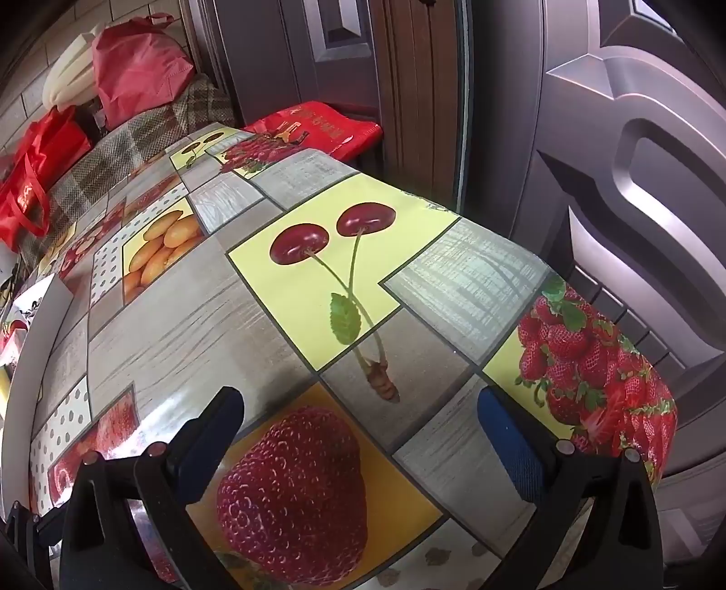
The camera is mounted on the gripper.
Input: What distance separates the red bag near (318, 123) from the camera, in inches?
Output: 21.6 in
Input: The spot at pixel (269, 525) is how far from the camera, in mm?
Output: 86 mm
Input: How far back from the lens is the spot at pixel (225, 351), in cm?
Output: 13.7 cm
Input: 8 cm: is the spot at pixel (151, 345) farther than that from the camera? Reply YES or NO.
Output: YES
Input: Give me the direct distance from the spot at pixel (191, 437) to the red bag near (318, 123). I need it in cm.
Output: 67.4 cm
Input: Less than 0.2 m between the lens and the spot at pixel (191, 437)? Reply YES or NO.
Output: YES
